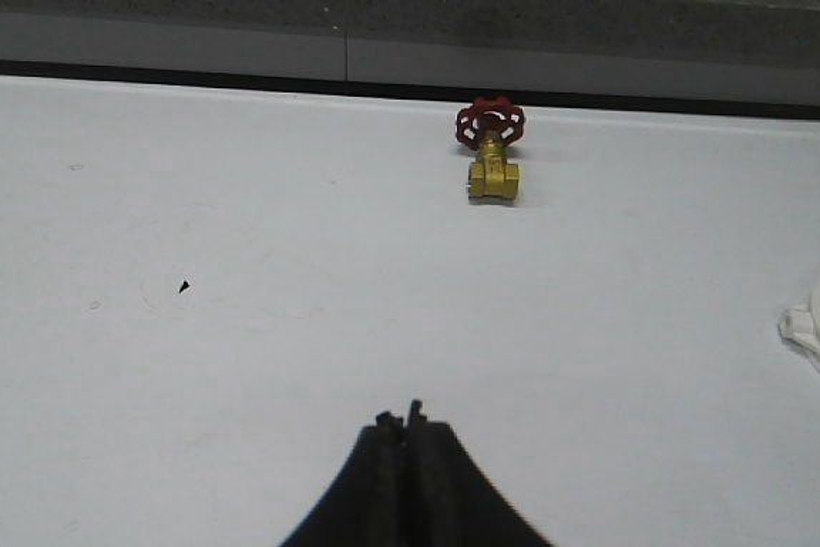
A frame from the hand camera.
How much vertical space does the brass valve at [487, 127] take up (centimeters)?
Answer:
4.4 centimetres
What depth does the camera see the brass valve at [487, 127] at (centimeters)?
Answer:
51.5 centimetres
